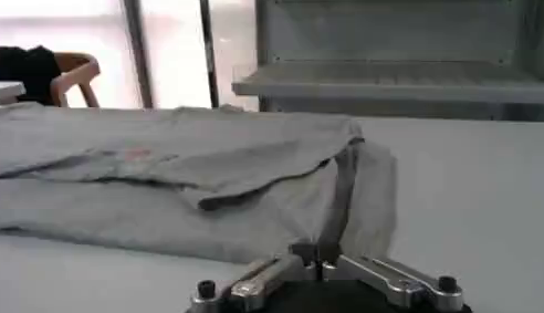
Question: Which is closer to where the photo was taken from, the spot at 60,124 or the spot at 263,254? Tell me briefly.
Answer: The spot at 263,254 is the nearer one.

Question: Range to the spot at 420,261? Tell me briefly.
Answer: The depth is 216 mm.

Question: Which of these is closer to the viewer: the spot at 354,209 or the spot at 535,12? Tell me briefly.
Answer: I'd say the spot at 354,209.

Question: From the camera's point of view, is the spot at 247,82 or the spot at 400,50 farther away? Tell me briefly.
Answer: The spot at 400,50 is further away.

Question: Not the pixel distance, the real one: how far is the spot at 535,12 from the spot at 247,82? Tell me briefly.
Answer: It comes to 944 mm.

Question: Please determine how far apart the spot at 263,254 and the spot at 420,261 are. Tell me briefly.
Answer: Roughly 98 mm in a straight line.

